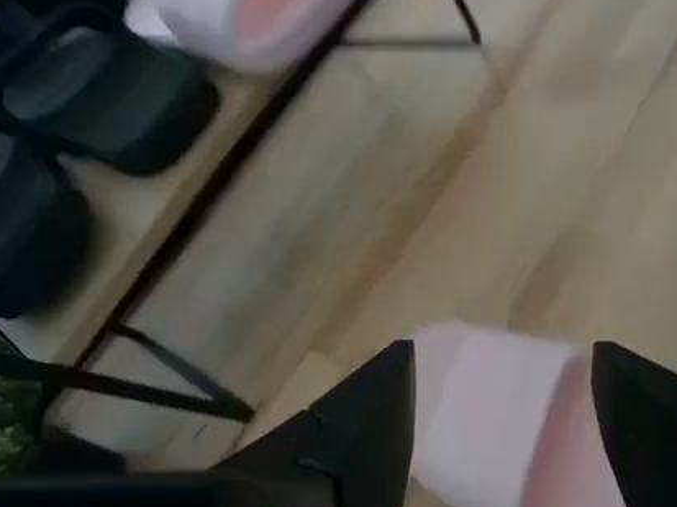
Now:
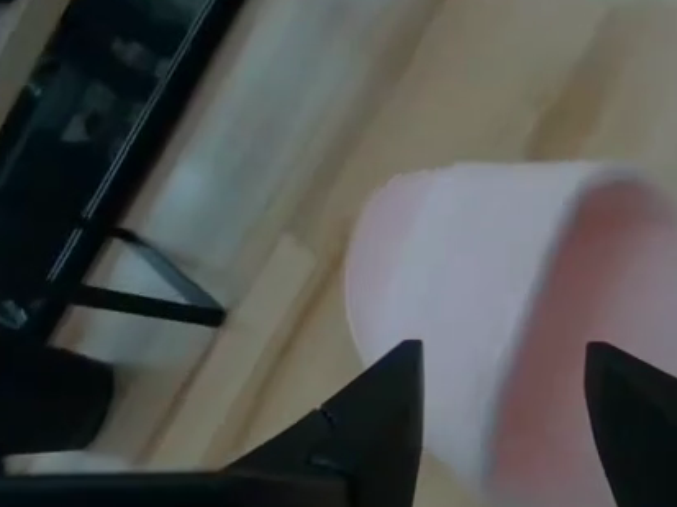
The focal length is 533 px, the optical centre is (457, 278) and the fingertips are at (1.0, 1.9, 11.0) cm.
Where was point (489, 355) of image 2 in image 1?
[515, 464]
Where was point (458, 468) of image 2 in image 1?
out of view
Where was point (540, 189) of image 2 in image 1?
[539, 359]
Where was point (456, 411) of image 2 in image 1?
[495, 495]
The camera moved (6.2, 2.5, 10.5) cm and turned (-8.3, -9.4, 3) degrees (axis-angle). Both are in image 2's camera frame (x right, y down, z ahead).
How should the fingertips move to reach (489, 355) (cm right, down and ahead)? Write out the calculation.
Same point in image 1: (515, 464)
Lens distortion: small
Corrected for the turn = (515, 464) rotated by (8.3, 9.4, -3) degrees = (610, 380)
Shift in x = 610 - 489 = 121 px
Pixels from centre = 610 - 457 = 153 px
Depth = (focal length · move right - pixels from centre · move ahead) / shift = (533 · 6.2 - 153 · 10.5) / 121 = (3304.6 - 1606.5) / 121 = 1698.1 / 121 = 14.0 cm
Right of the camera = (x - centre x) · depth / focal length = (489 - 457) · 14.0 / 533 = 0.8 cm
Down from the camera = (y - centre y) · depth / focal length = (355 - 278) · 14.0 / 533 = 2.0 cm
Offset = (right, down, depth) - fingertips = (0.8, 2.0, 14.0) - (1.0, 1.9, 11.0) = (-0.2, 0.1, 3.0) cm
Between the fingers? no
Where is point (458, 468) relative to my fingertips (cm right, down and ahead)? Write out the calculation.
Same point in image 1: out of view, so can't triangulate
Depth ≈ 14.5 cm
Right of the camera = (x - centre x) · depth / focal length = (458 - 457) · 14.5 / 533 = 0.0 cm
Down from the camera = (y - centre y) · depth / focal length = (468 - 278) · 14.5 / 533 = 5.2 cm
Offset = (right, down, depth) - fingertips = (0.0, 5.2, 14.5) - (1.0, 1.9, 11.0) = (-1.0, 3.3, 3.5) cm
Between the fingers? no
